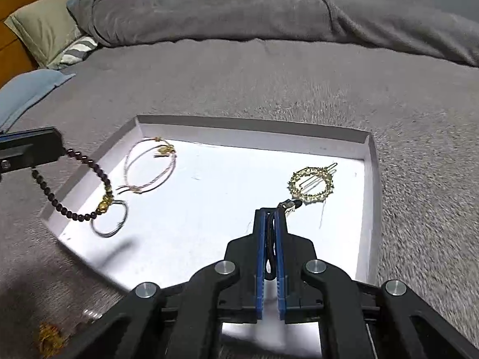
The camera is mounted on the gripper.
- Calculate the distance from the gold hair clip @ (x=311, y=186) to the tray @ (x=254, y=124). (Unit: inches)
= 3
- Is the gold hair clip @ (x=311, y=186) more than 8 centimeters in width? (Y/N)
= N
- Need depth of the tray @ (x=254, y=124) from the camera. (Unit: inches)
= 10
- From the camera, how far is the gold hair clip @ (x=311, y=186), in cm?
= 22
